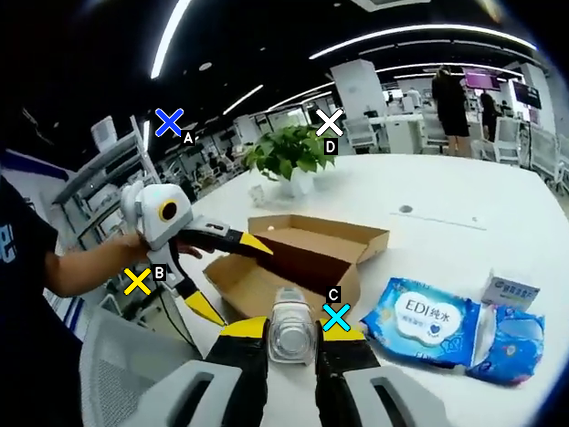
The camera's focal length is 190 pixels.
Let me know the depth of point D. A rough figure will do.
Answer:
Approximately 18 feet.
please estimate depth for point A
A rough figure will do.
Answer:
Approximately 14 feet.
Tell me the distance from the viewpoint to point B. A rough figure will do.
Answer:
Approximately 6 feet.
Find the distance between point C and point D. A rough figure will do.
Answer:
Approximately 20 feet.
